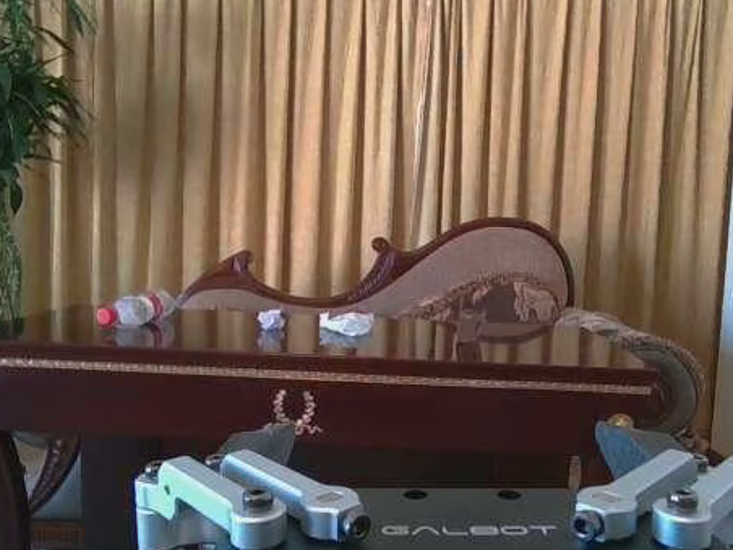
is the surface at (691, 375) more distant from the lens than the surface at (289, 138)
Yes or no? no
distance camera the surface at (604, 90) 310 centimetres
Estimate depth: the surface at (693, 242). 311 centimetres
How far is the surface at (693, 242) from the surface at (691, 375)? 164 centimetres
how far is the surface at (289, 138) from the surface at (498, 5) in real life 122 centimetres
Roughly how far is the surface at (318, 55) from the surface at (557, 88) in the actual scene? 118 centimetres
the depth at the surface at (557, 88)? 310 centimetres
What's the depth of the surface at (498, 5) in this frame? 309 centimetres
